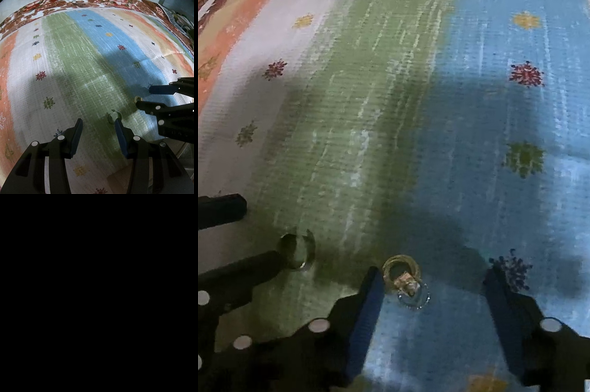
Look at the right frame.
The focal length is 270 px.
Measured in 3D, the distance from the cloth at (525, 123) to the stone at (403, 276) is 101 millimetres.
The distance separating point (574, 85) and point (284, 382) is roughly 196 millimetres.
Measured from the camera, point (348, 12) is 191 millimetres away.
Measured point to point, point (550, 88) and point (348, 12) are 174 millimetres apart.
